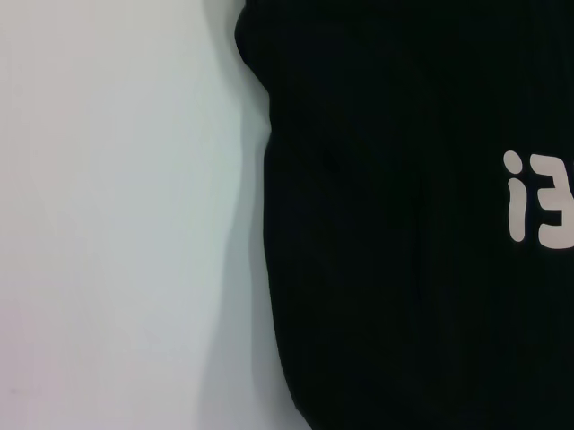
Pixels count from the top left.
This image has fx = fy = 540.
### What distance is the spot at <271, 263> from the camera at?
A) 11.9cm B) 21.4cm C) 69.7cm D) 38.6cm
B

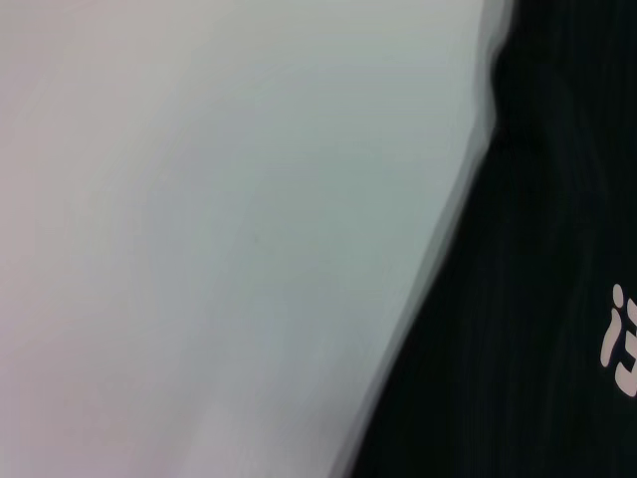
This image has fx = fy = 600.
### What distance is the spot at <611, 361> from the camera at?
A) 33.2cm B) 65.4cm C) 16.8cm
A

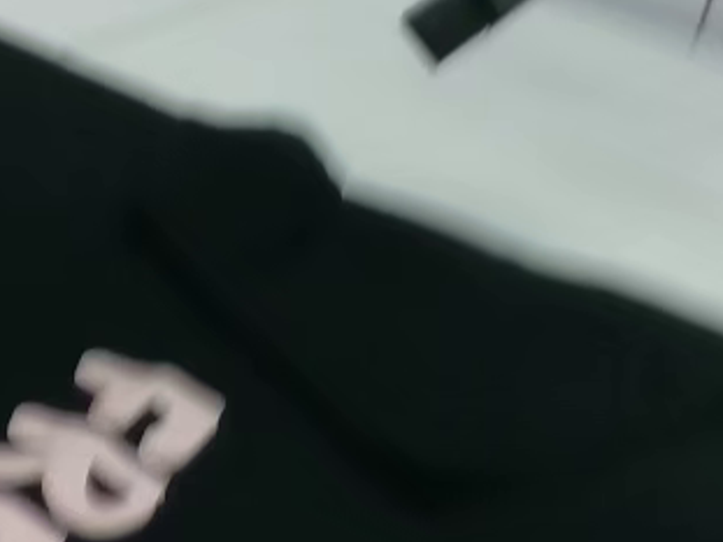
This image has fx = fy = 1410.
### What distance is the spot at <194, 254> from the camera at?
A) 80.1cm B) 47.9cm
B

